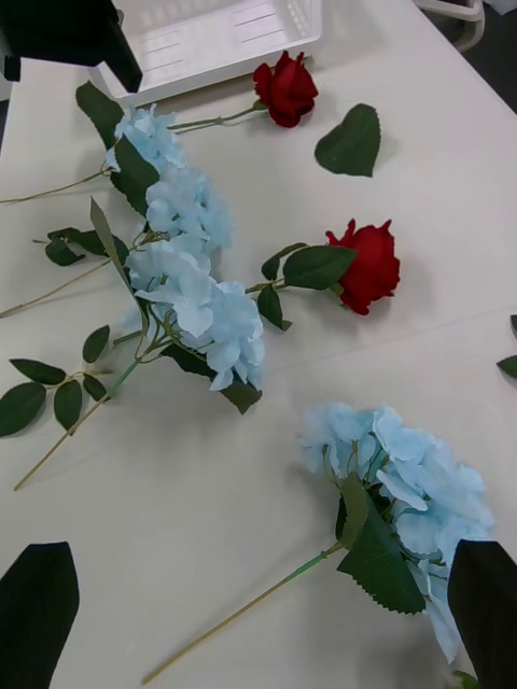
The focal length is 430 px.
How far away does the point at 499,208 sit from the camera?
0.46 m

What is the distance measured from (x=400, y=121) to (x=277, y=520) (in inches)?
20.51

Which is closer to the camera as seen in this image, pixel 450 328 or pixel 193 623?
pixel 193 623

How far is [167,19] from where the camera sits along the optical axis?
78.2 centimetres

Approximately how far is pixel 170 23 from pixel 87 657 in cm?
96.7

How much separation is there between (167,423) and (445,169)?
0.43 meters

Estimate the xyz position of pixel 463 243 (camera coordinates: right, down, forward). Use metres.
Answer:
(0.223, -0.108, 0.446)

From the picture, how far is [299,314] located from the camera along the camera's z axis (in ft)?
1.44

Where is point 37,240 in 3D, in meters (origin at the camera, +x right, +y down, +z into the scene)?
(-0.295, -0.144, 0.575)

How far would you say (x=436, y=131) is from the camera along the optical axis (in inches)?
21.09

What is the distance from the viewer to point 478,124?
0.53 meters

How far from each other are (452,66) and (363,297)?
441mm

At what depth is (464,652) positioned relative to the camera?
286mm

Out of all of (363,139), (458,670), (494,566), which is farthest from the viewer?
(363,139)

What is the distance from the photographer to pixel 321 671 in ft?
0.97

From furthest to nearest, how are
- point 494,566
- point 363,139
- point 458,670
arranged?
point 363,139 > point 458,670 > point 494,566

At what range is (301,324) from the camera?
0.43 m

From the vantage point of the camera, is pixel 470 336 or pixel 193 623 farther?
pixel 470 336

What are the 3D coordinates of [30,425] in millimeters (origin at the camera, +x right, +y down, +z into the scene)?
(-230, 83, 435)

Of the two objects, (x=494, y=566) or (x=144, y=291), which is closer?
(x=494, y=566)

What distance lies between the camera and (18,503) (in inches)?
15.64

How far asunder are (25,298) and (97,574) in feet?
1.12

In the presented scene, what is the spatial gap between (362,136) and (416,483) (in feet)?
1.40
